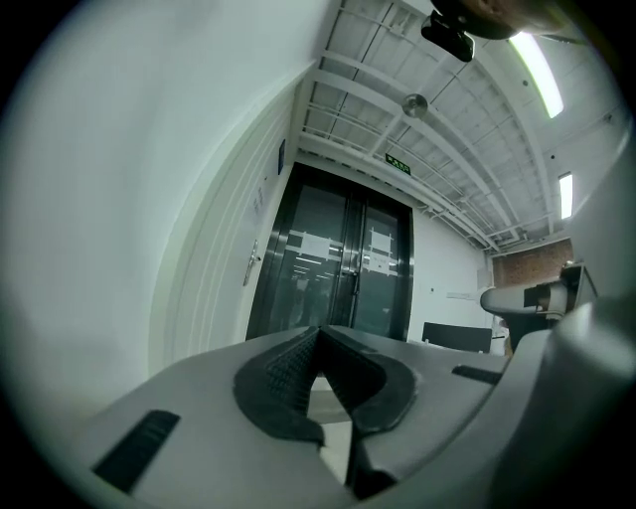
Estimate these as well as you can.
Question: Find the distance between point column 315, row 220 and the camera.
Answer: 1.71 m

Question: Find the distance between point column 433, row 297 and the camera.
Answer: 1.81 m

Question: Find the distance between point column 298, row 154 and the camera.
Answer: 1.73 m

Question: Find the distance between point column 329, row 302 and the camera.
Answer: 1.54 m

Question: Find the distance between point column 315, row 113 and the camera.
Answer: 1.22 m

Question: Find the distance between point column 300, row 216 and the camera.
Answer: 1.68 m

